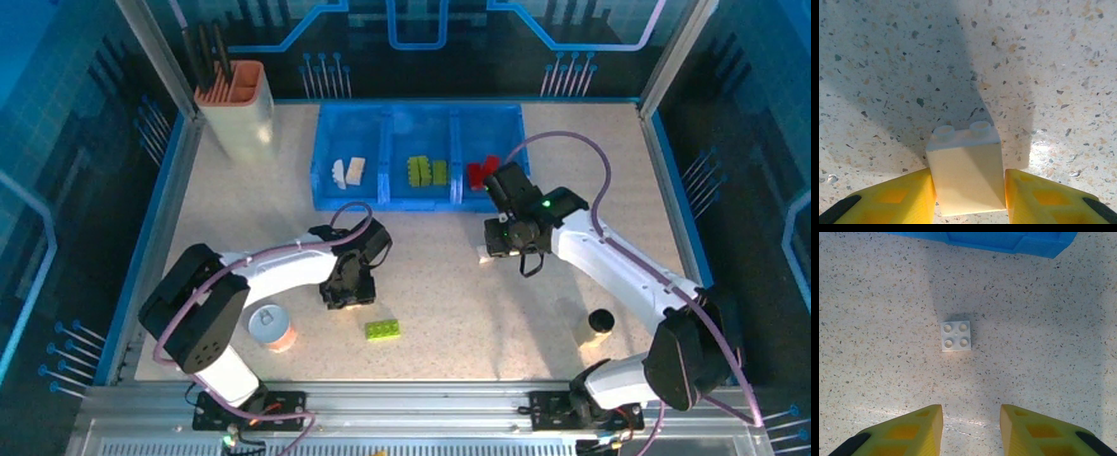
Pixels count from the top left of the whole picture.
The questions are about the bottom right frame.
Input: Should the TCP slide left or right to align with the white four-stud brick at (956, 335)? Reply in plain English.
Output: It's left for the white four-stud brick at (956, 335).
